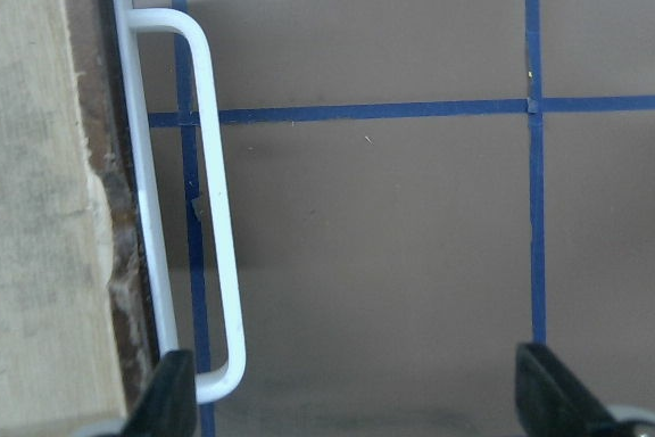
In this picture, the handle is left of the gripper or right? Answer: Left.
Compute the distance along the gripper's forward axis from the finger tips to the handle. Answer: 0.059 meters.
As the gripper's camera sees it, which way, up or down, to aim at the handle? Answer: Down.
